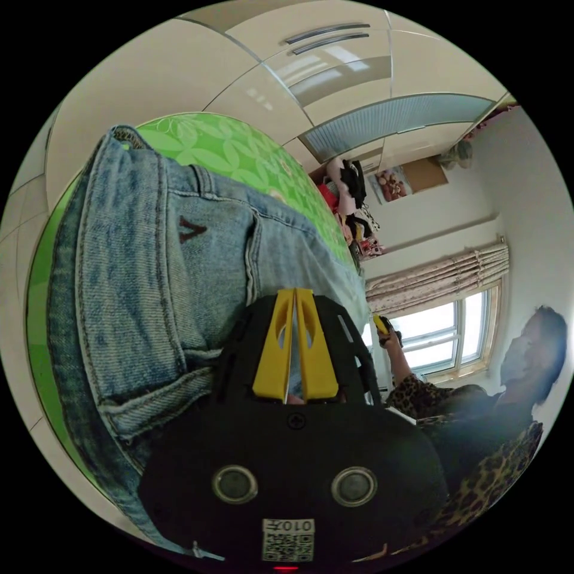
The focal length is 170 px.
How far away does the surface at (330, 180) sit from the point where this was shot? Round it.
1.07 meters
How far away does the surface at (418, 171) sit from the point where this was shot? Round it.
1.47 meters
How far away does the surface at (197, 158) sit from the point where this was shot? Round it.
0.14 meters
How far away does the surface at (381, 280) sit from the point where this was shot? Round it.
2.03 meters
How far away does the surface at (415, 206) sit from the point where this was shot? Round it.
1.69 meters
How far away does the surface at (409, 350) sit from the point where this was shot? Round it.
2.57 meters
